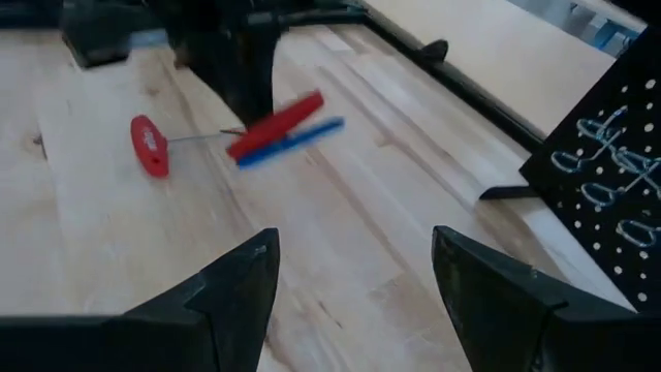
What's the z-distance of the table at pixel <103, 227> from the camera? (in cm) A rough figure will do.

25

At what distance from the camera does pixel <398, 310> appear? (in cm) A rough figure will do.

26

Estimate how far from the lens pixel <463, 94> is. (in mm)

545

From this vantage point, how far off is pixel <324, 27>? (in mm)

619

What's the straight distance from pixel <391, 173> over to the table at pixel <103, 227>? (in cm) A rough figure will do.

27

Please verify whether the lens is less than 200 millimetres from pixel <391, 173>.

nope

